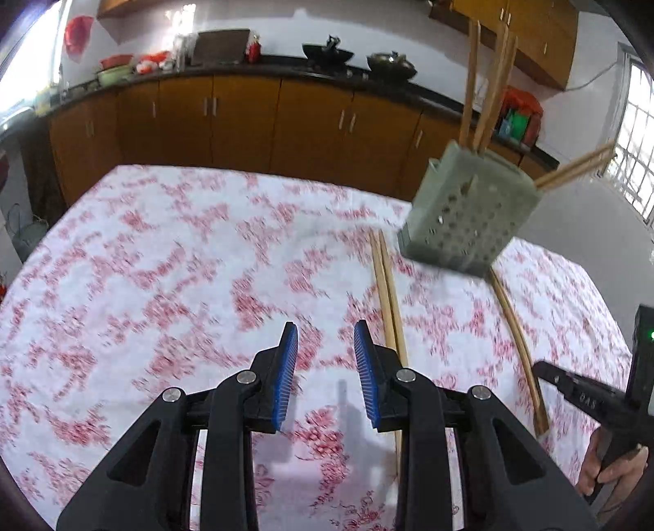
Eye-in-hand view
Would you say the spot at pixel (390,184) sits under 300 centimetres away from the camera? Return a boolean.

true

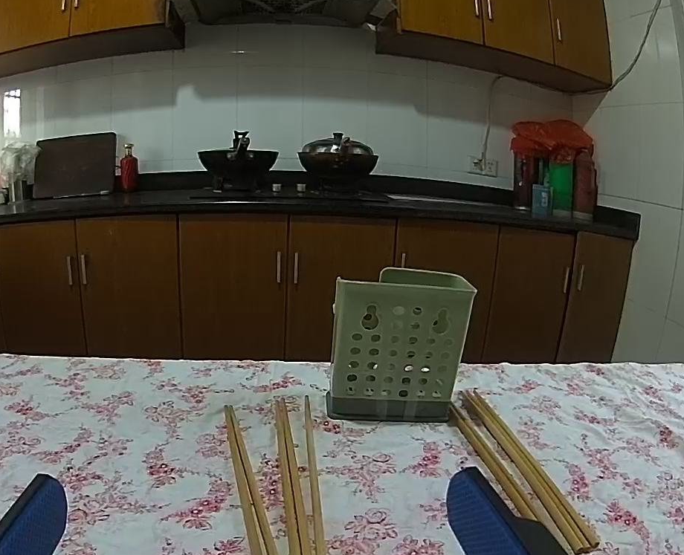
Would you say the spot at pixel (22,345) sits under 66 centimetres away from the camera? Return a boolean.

false

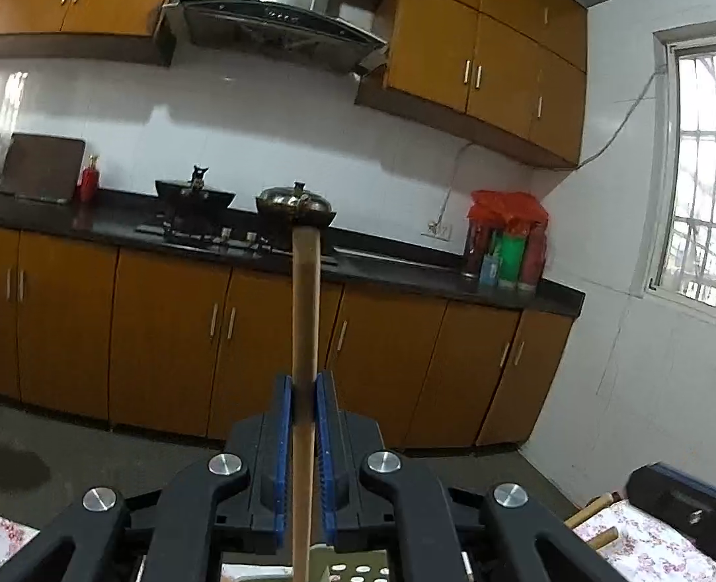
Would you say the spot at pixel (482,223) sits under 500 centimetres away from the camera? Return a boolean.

true

